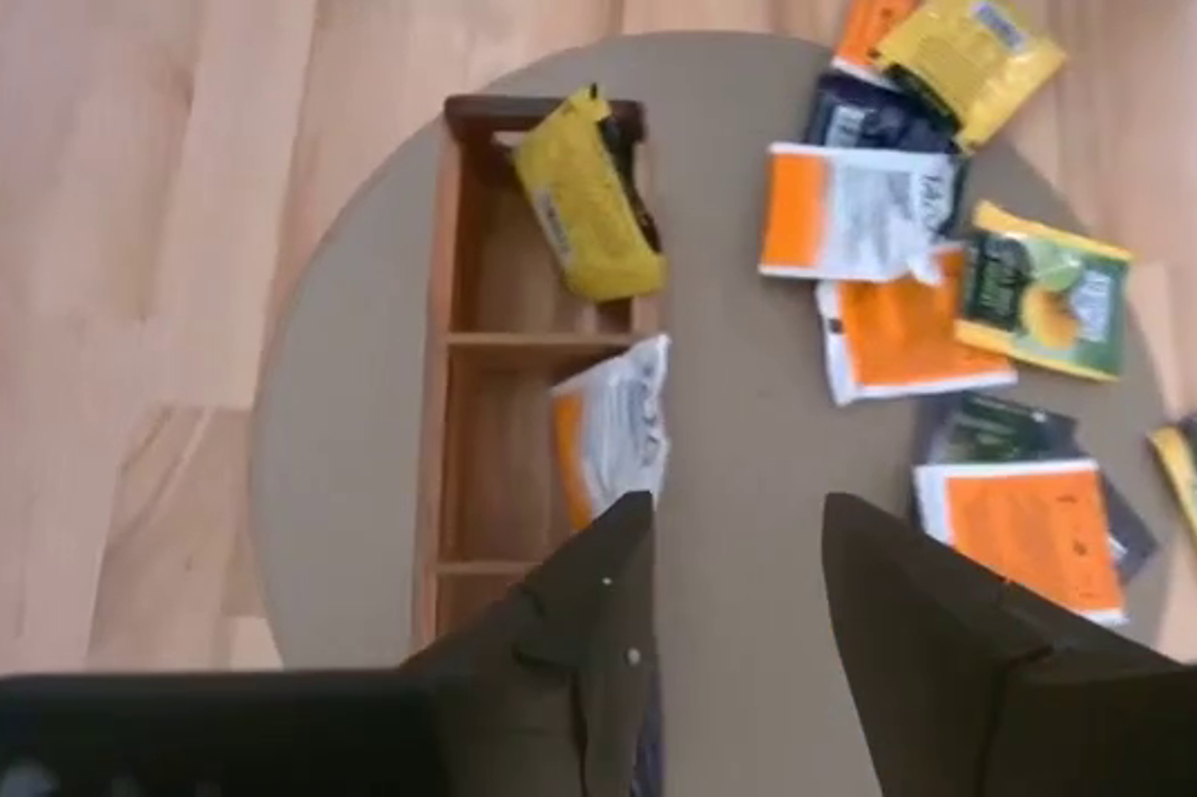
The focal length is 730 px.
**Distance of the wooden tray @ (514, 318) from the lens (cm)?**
29 centimeters, roughly.

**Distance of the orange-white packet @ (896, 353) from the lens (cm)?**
30 centimeters, roughly.

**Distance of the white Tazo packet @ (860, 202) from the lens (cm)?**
31 centimeters, roughly.

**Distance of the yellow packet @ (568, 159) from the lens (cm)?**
24 centimeters, roughly.

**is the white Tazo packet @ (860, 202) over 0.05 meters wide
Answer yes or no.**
yes

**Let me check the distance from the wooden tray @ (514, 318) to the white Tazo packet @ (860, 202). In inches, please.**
I get 6 inches.

